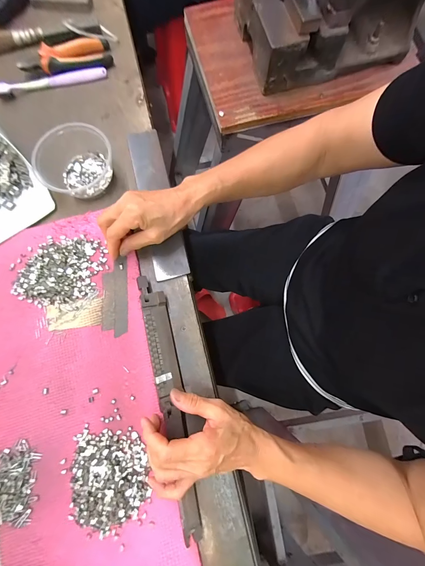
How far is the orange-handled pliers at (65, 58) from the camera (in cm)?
42.4
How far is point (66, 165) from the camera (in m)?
0.335
